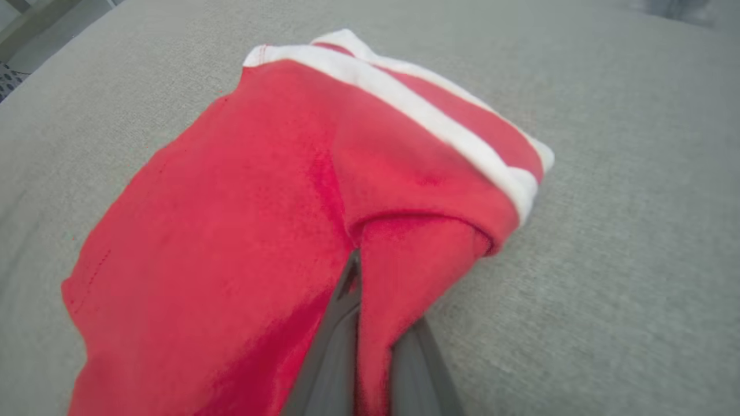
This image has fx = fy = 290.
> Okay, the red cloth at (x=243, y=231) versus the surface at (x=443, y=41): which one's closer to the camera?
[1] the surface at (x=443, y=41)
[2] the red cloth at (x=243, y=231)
2
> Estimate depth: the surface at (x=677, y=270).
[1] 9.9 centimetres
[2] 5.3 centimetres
1
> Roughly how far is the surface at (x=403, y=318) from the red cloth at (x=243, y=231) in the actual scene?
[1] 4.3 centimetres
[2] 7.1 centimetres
2
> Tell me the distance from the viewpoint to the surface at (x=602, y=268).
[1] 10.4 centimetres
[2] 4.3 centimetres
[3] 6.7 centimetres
1
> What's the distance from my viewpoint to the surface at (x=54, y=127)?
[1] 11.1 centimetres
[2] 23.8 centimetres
2
